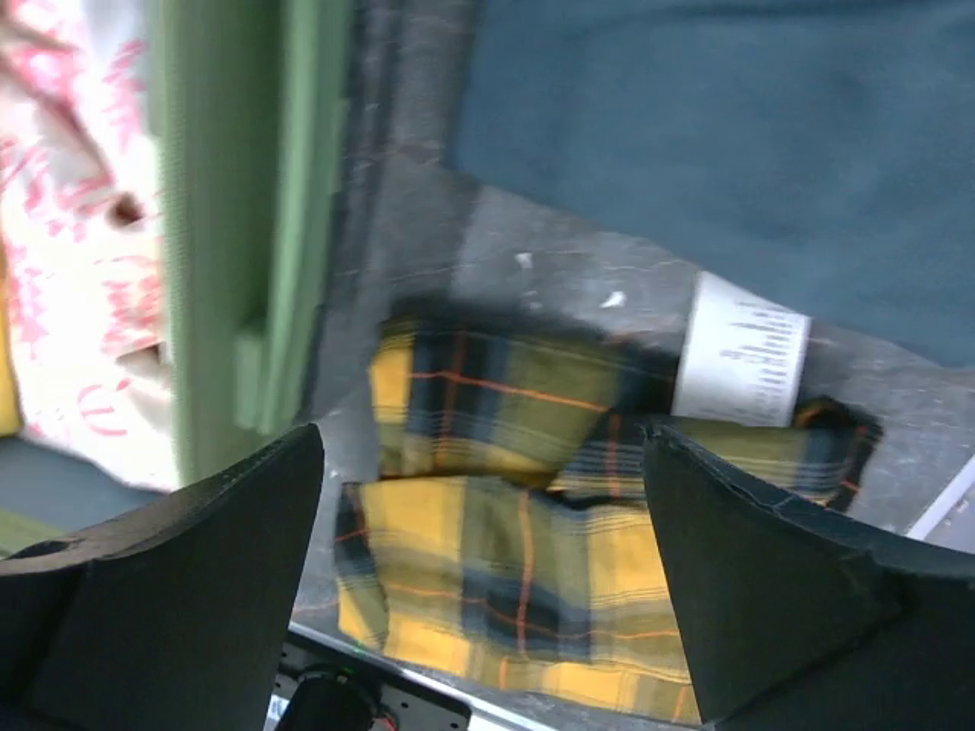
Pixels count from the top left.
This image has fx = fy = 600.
Scanning the image from left to right, would you reach the paper tag seen at (739, 372) after or before the gripper?
(a) before (b) after
Answer:
(b) after
Suppose a fan blew on the paper tag seen at (739, 372) from the side that faces the centre of the picture. Which way would it get pushed, left or right?
(a) left (b) right
Answer:
(b) right
